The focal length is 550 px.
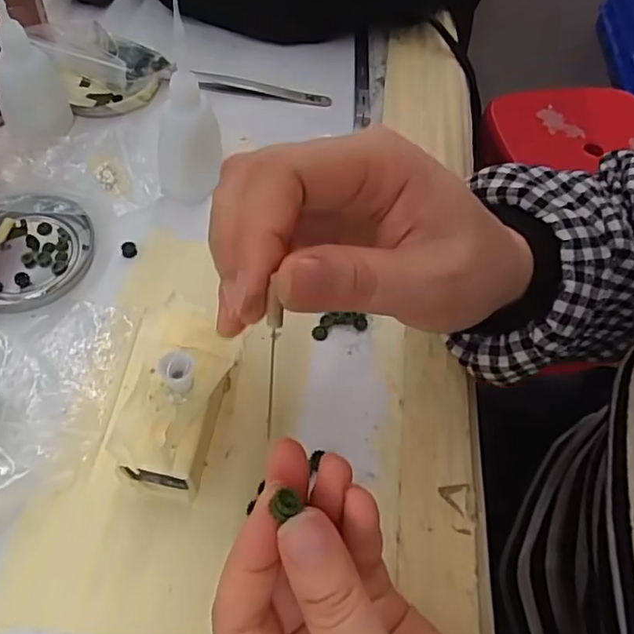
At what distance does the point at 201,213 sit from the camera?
0.331 m

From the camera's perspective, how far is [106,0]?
44.1cm

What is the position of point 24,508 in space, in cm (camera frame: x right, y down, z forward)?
(-12.6, 8.0, 23.8)

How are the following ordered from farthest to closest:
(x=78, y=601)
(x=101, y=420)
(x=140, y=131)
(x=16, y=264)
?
(x=140, y=131)
(x=16, y=264)
(x=101, y=420)
(x=78, y=601)

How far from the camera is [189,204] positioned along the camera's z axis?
33.2cm

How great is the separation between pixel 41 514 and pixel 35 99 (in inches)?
9.66

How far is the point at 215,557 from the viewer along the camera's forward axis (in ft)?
0.794

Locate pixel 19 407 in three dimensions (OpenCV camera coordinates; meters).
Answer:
(-0.143, 0.042, 0.258)

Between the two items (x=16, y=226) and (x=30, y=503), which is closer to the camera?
(x=30, y=503)

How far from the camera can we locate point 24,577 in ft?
0.749

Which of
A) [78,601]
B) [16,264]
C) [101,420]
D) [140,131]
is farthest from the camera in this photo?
[140,131]

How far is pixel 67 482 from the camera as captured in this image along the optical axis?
0.802 ft

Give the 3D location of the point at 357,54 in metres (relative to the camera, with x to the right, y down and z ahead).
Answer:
(0.031, -0.209, 0.418)

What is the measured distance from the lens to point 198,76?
0.389m

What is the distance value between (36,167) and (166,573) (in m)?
0.241

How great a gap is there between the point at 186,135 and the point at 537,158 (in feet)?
2.411

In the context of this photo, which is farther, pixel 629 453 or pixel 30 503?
pixel 629 453

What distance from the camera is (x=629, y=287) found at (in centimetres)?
29.3

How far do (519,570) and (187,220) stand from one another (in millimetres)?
293

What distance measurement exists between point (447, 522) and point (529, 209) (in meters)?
0.143

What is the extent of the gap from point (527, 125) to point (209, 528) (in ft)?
2.803

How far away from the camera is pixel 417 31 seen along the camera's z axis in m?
0.446

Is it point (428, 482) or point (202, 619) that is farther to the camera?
point (428, 482)
